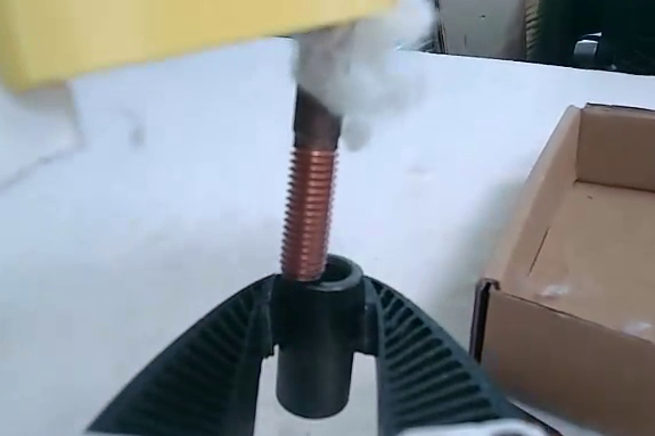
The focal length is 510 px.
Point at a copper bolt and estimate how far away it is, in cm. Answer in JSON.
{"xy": [318, 129], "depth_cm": 10.3}
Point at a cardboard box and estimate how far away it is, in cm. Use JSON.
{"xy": [571, 256], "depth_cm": 22.8}
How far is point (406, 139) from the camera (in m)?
0.355
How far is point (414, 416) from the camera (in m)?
0.084
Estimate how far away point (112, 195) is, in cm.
32.1
